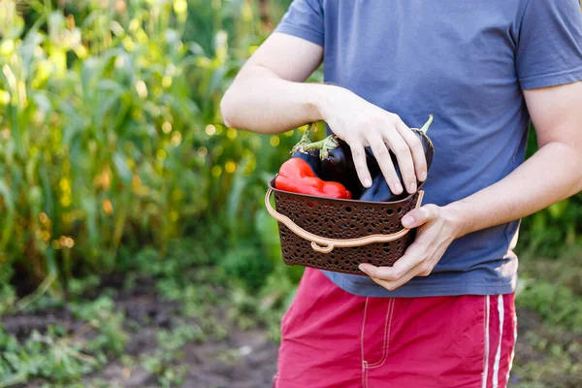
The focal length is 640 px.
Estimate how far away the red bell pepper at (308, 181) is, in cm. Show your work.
Edge pixels: (274, 181), (351, 193)
True size ~ 12.8 cm
Size in the image = sqrt((351 - 274)**2 + (193 - 181)**2) = 78 px
Distance from the camera = focal length * true size / size in the image = 640 * 12.8 / 78 = 105.0 cm
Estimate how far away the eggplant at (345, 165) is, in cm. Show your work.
Edge pixels: (329, 150), (374, 179)
True size ~ 8.9 cm
Size in the image = sqrt((374 - 329)**2 + (179 - 150)**2) = 54 px
Distance from the camera = focal length * true size / size in the image = 640 * 8.9 / 54 = 105.5 cm
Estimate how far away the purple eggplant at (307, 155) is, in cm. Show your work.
Edge pixels: (316, 123), (317, 176)
True size ~ 9.1 cm
Size in the image = sqrt((317 - 316)**2 + (176 - 123)**2) = 53 px
Distance from the camera = focal length * true size / size in the image = 640 * 9.1 / 53 = 109.9 cm
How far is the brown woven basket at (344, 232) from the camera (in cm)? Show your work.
Edge pixels: (274, 218), (416, 229)
True size ~ 22.9 cm
Size in the image = sqrt((416 - 274)**2 + (229 - 218)**2) = 142 px
Distance from the camera = focal length * true size / size in the image = 640 * 22.9 / 142 = 103.2 cm
